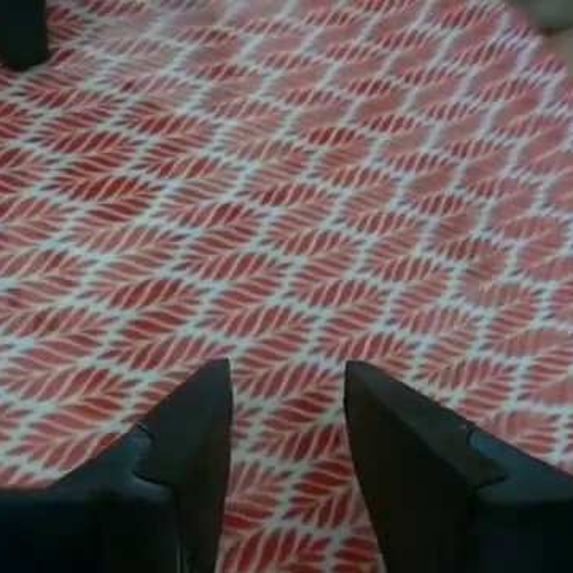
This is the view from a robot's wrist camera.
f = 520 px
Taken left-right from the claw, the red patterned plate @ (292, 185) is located 0.3 cm right.
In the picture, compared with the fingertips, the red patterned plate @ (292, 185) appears higher.
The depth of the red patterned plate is 13.9 cm.
